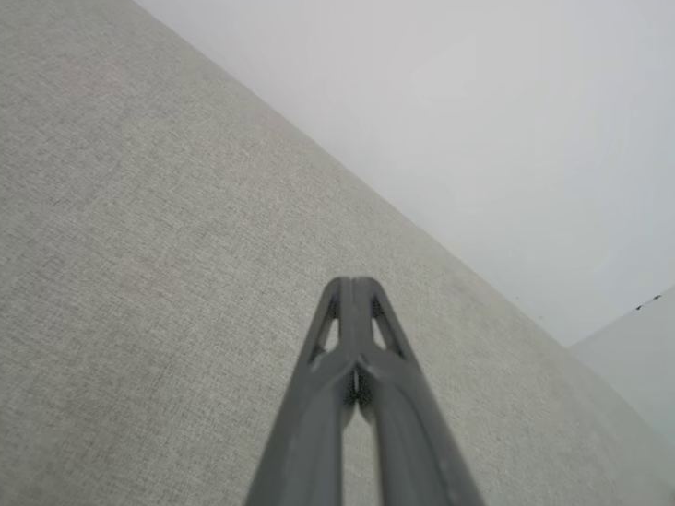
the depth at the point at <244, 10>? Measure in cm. 57 cm
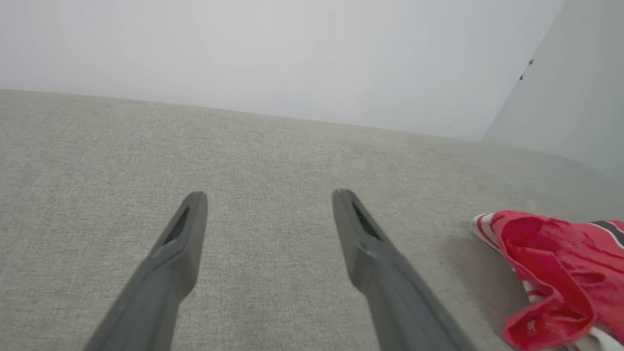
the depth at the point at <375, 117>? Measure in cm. 71 cm
